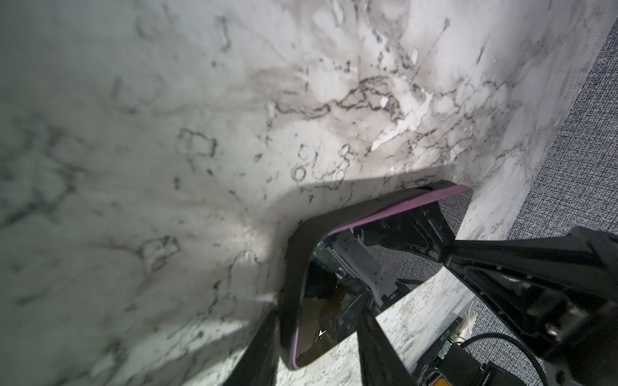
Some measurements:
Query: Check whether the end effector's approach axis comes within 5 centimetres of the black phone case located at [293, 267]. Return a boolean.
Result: true
